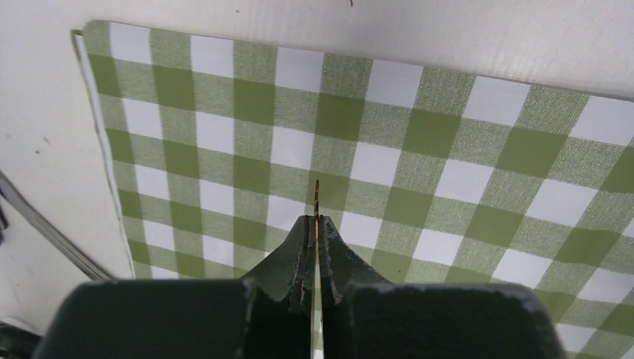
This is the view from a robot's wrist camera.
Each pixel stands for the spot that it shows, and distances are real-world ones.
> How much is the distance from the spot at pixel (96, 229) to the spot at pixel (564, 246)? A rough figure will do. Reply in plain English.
In the real scene, the spot at pixel (96, 229) and the spot at pixel (564, 246) are separated by 14 in, point to point.
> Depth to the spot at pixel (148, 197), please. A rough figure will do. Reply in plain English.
Along the camera's viewing axis, the spot at pixel (148, 197) is 10 in out.
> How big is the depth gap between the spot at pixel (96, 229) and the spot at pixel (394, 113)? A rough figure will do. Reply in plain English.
Along the depth axis, the spot at pixel (96, 229) lies beyond the spot at pixel (394, 113) by 4 in.
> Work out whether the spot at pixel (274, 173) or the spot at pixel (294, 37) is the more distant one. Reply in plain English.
Of the spot at pixel (274, 173) and the spot at pixel (294, 37), the camera is farther from the spot at pixel (274, 173).
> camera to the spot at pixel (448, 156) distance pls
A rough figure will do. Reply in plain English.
The camera is separated from the spot at pixel (448, 156) by 7 in.
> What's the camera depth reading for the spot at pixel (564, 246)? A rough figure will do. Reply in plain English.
The camera depth at the spot at pixel (564, 246) is 7 in.
